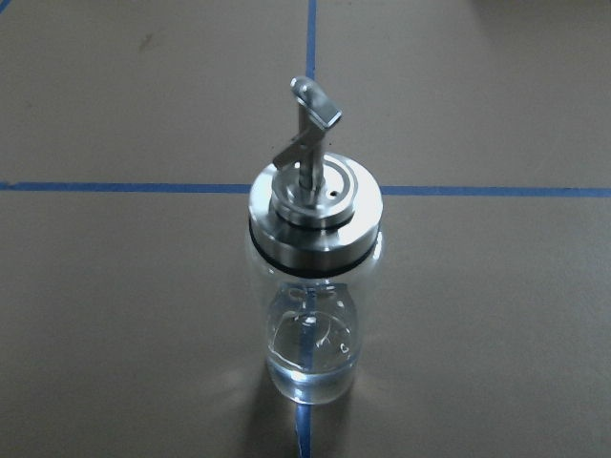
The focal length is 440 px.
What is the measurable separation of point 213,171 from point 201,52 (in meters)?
0.19

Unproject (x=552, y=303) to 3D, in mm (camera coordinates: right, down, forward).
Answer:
(182, 57, 326)

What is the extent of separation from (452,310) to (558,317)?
0.249ft

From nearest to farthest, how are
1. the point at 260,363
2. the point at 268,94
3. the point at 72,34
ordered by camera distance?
1. the point at 260,363
2. the point at 268,94
3. the point at 72,34

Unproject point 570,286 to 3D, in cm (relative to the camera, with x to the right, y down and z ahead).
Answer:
(20.0, 4.5, 33.4)

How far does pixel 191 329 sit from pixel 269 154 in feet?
0.59

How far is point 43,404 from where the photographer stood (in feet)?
0.92

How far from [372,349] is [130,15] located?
50.9 cm

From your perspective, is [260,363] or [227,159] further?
[227,159]

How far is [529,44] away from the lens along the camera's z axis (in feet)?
1.72

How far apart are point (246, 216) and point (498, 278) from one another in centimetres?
20.6

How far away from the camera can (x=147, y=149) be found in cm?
41.7

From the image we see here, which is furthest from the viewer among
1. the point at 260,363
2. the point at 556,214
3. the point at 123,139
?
the point at 123,139

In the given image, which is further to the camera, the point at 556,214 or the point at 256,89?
the point at 256,89

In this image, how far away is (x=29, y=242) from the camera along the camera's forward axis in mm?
354

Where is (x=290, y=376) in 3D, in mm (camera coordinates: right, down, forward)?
(-9, 86, 255)

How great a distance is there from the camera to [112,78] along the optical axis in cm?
48.0

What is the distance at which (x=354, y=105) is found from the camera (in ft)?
1.50

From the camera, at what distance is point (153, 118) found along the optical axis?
1.452ft

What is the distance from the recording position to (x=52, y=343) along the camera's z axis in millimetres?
304

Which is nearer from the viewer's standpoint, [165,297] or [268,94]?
[165,297]

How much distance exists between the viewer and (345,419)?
0.913ft

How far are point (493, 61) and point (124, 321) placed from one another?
0.47 m
